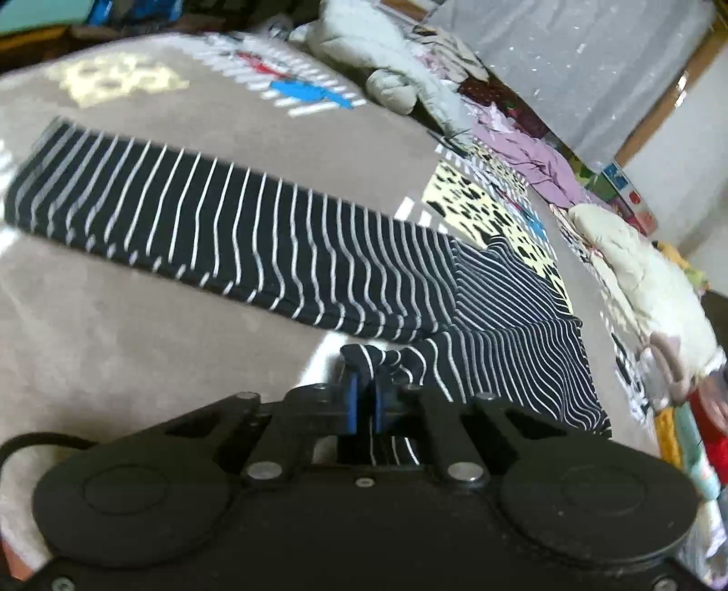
Input: what is distance of point [279, 518] to the camera
Report lengths in cm.
Output: 4.9 cm
Input: Am I right that point [151, 157] is closer to the camera than point [513, 382], or not?
Output: yes
Input: how far is point [279, 518] from point [151, 157] in real life
Report lengths in cm.
Output: 21.4 cm
Input: Let me know the depth of point [633, 269]. Report lengths in cm.
Output: 87.8 cm
Input: Relative to the camera, is point [343, 29] nearer than point [557, 443]?
Output: no
